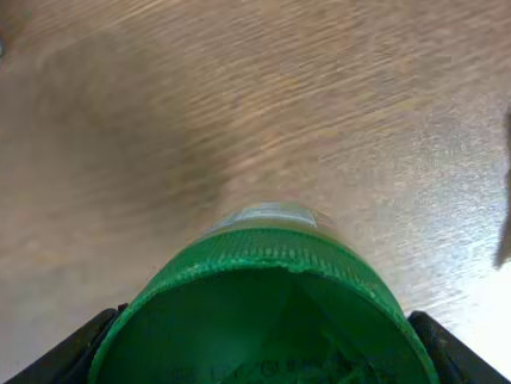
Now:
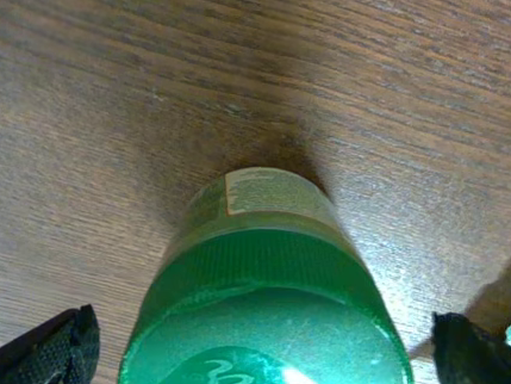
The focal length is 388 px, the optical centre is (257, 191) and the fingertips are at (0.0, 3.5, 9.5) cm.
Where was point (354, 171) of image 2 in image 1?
[350, 165]
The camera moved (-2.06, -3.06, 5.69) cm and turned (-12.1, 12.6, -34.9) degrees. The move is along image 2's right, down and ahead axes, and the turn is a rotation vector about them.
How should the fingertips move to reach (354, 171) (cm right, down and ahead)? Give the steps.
In image 1: (350, 165)
Lens distortion: small
Without the rotation = (350, 165) rotated by (12.1, -12.6, 34.9) degrees = (291, 120)
Shift in x = 291 - 354 = -63 px
Pixels from centre = 291 - 257 = 34 px
Depth = (focal length × move right - pixels from centre × move ahead) / shift = (388 × (-2.06) - 34 × 5.69) / (-63) = (-799.28 - 193.46) / (-63) = -992.74 / (-63) = 15.8 cm
Right of the camera = (x - centre x) × depth / focal length = (354 - 257) × 15.8 / 388 = 4.0 cm
Down from the camera = (y - centre y) × depth / focal length = (171 - 191) × 15.8 / 388 = -0.8 cm
Offset = (right, down, depth) - fingertips = (4.0, -0.8, 15.8) - (0.0, 3.5, 9.5) = (4.0, -4.3, 6.3) cm
Between the fingers? no
